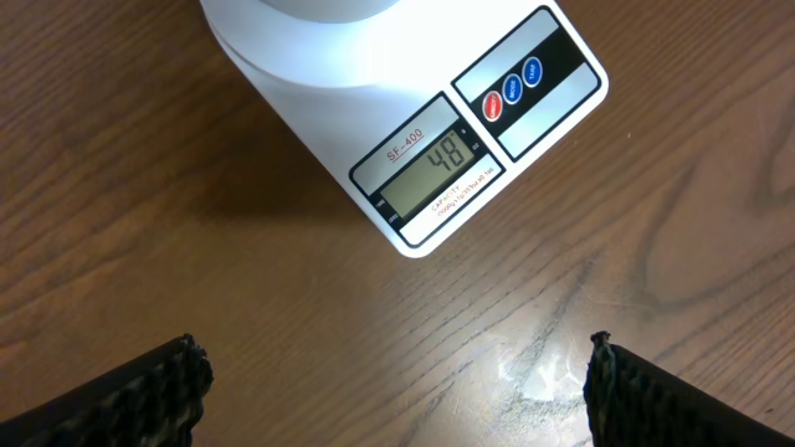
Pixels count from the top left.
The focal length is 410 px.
Is the black strip at <564, 52> leftward or rightward of the gripper?
Right, judging by the image.
What's the approach-axis offset to the black strip at <564, 52> from the fingertips?
167 mm from the fingertips.
